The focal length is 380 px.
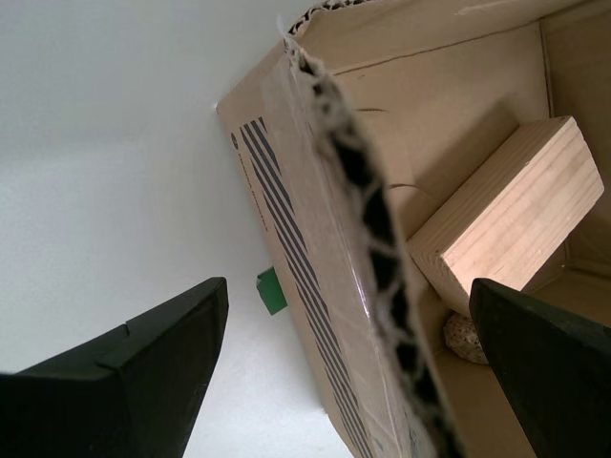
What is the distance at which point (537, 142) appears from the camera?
221mm

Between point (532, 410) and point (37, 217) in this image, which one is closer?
point (532, 410)

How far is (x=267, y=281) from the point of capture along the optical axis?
212 mm

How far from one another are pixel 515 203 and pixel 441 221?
4.1 centimetres

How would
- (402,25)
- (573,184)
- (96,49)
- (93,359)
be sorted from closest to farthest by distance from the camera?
(93,359)
(402,25)
(96,49)
(573,184)

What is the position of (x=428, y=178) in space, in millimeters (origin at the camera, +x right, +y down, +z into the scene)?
(72, -34, 231)

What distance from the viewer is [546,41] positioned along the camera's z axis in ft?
0.82

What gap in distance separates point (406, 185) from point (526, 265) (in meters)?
0.09

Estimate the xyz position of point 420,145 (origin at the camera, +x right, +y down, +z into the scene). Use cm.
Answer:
(6.6, -5.3, 22.6)

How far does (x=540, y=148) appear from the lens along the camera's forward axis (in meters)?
0.21

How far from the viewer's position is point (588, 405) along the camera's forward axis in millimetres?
66

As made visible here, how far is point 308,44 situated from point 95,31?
0.357 ft

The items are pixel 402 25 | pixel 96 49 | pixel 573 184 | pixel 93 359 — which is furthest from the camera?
pixel 573 184

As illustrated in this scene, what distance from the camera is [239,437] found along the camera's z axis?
0.22m

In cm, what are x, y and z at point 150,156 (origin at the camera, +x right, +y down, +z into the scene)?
(-7.8, -3.7, 18.0)

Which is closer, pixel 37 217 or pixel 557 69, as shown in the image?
pixel 37 217

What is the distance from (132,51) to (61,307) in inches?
4.90

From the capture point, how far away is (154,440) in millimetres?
70

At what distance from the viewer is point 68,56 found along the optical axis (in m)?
0.16

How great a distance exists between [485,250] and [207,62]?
176 mm

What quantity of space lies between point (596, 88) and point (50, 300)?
0.33 metres

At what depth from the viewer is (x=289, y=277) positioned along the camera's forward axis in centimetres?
18.0

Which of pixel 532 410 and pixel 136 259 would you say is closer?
pixel 532 410
